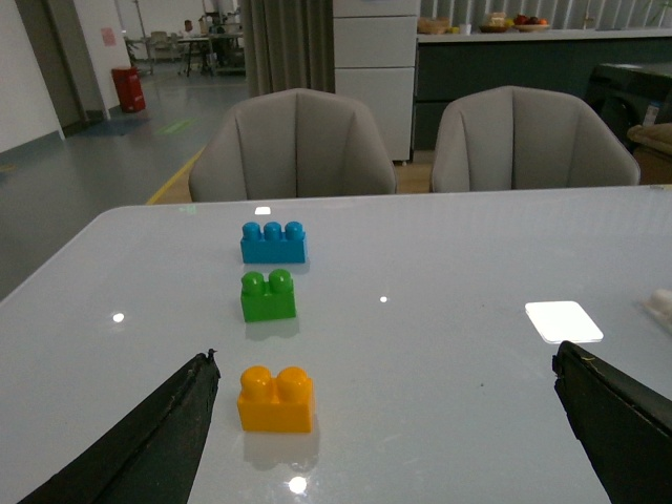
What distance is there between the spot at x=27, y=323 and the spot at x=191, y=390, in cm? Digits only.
59.3

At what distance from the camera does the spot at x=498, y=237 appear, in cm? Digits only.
71.4

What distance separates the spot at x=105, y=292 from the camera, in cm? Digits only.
60.0

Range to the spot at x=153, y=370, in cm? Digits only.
45.9

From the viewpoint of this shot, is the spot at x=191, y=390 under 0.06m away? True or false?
False

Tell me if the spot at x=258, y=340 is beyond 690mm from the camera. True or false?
False

